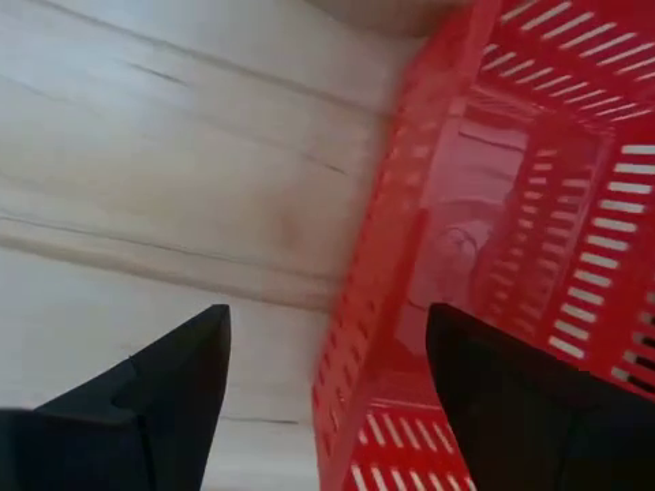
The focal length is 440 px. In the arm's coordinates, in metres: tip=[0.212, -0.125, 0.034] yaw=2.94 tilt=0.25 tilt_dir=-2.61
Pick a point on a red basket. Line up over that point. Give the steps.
Red basket: pixel (543, 222)
Where the gripper would land: (286, 266)
Error right in the image ~ 0.111 m
Error up in the image ~ 0.013 m
Image right, in the arm's axes = (cos(yaw), sin(yaw)) = (cos(2.94), sin(2.94)) = (-0.980, 0.200)
Image up, in the arm's axes = (-sin(yaw), cos(yaw)) = (-0.200, -0.980)
Move = error right * image right + error up * image up = 0.111 * (-0.980, 0.200) + 0.013 * (-0.200, -0.980) = (-0.111, 0.009) m
Target = tip + move = (0.212, -0.125) + (-0.111, 0.009) = (0.101, -0.116) m
Distance to move = sqrt((-0.111)**2 + 0.009**2) = 0.111 m
Already lined up (within 0.02 m)? 0.111 >= 0.02, so no
